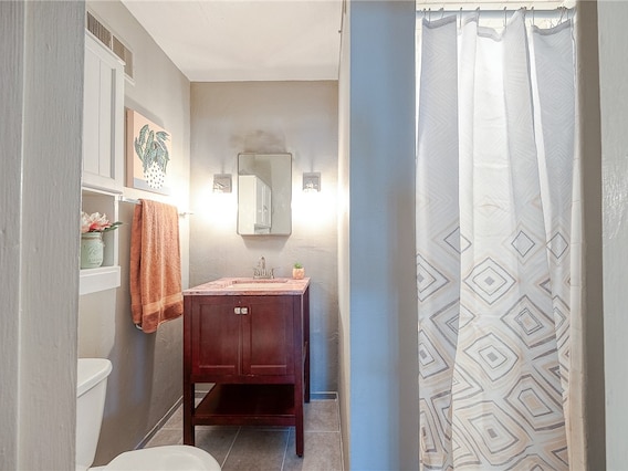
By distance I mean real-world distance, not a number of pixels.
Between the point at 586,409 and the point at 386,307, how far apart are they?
1.85ft

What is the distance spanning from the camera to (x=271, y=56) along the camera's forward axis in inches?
89.6

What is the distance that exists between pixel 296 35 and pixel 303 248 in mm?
1463

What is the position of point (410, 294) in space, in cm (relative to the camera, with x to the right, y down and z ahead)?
(32, 19, 103)

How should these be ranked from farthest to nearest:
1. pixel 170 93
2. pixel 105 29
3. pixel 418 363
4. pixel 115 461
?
1. pixel 170 93
2. pixel 105 29
3. pixel 115 461
4. pixel 418 363

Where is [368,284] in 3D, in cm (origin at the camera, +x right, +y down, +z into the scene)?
(18, 16, 104)

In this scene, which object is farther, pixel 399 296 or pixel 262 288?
pixel 262 288

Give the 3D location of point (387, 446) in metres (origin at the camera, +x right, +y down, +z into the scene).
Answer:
(0.23, 0.67, 1.01)

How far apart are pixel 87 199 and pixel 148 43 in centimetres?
124

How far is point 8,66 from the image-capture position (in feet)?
1.00

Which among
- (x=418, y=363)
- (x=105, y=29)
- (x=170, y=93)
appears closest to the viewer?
(x=418, y=363)

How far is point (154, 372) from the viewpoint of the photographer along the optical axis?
2.08 metres

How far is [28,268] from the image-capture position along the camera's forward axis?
1.02 ft

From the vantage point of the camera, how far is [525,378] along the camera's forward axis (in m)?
1.03

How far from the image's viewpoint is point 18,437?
0.30 m

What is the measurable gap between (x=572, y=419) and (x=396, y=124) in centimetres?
109

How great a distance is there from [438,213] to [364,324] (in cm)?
43

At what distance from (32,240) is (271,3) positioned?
196 centimetres

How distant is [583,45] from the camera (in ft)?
1.44

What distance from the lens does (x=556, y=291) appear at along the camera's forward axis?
3.39 feet

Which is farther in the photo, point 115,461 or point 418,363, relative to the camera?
point 115,461

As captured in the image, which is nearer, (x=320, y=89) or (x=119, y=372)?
(x=119, y=372)

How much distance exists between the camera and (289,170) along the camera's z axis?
2544mm
